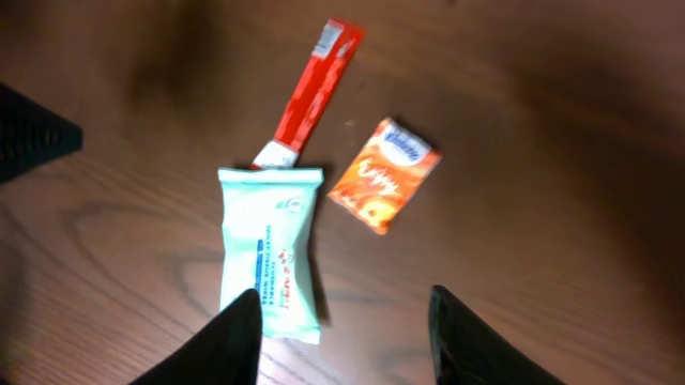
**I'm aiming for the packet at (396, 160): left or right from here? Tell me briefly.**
That's right.

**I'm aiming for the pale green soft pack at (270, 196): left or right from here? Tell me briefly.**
That's left.

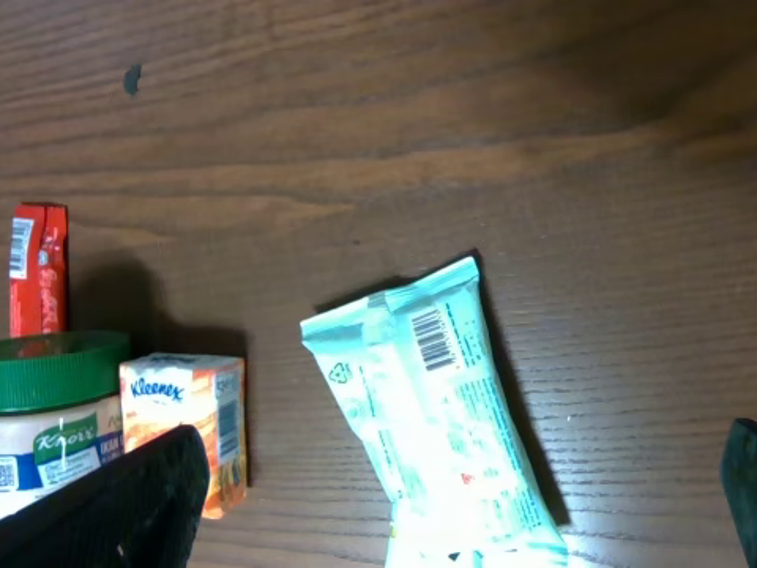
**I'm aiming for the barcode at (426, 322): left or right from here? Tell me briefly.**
That's left.

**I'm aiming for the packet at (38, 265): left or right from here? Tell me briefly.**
That's left.

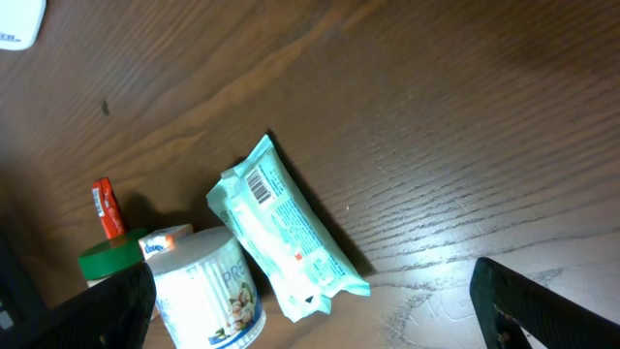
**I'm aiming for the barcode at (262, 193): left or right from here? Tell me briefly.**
That's left.

